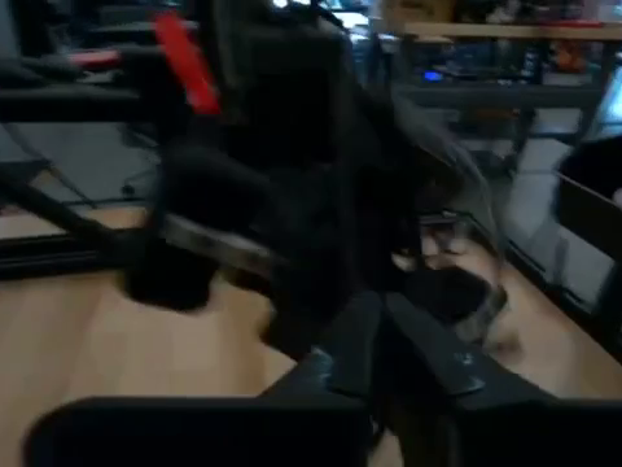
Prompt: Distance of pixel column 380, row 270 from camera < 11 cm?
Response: No.

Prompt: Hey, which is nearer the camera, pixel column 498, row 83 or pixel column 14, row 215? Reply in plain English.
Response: It looks like pixel column 14, row 215 is nearer.

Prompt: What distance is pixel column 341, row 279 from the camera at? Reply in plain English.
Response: The depth is 16.5 cm.

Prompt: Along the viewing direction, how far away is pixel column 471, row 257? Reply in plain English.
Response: It's roughly 57.1 cm from the lens.

